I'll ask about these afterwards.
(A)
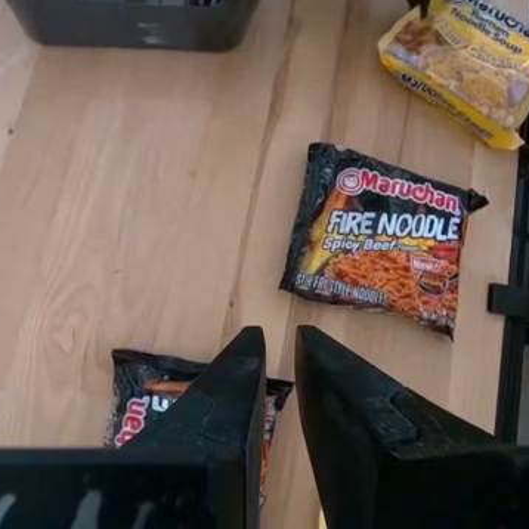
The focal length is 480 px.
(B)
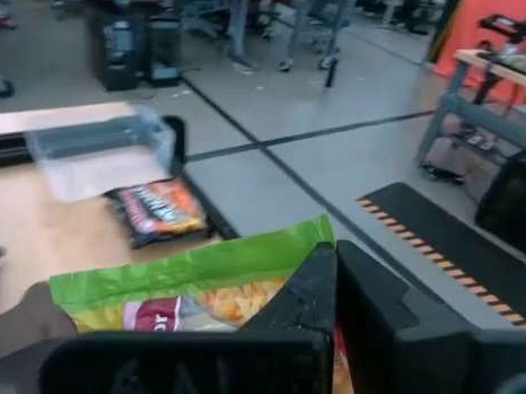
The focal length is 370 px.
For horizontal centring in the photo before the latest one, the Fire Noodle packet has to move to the left.
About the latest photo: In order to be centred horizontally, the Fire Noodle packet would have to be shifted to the right.
